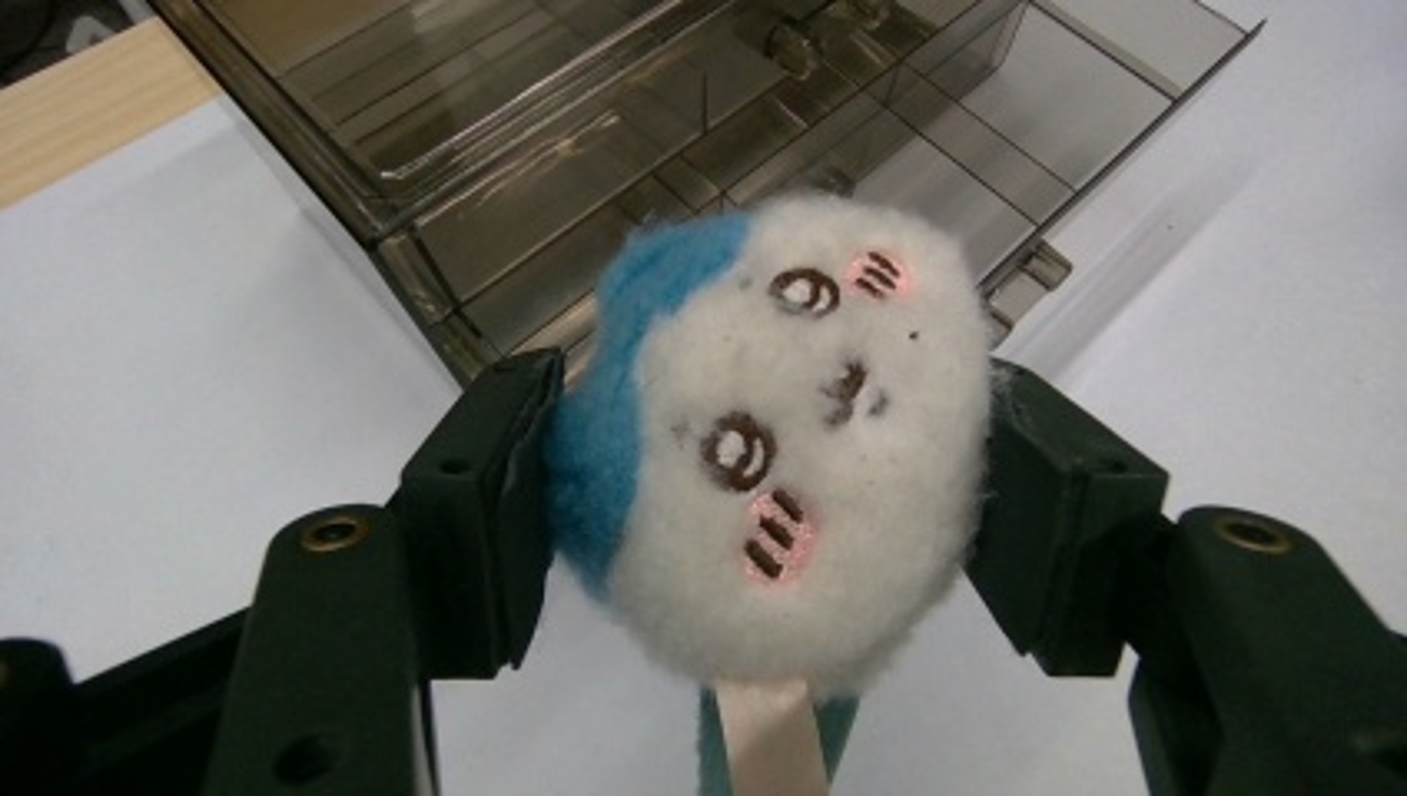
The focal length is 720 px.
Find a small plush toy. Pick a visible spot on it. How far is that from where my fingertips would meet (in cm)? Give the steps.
Where the fingertips would meet: pixel (768, 411), depth ≈ 11.2 cm
Small plush toy: pixel (768, 432), depth ≈ 6.9 cm
Forward = object depth - fingertip depth = 6.9 - 11.2 = -4.3 cm
Right of the fingertips ≈ -0.4 cm
Down from the fingertips ≈ 0.1 cm
Distance = √(forward² + right² + down²) = √((-4.3)² + (-0.4)² + 0.1²) = 4.3 cm
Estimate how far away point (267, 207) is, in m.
0.26
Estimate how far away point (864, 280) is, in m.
0.07
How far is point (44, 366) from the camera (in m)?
0.23
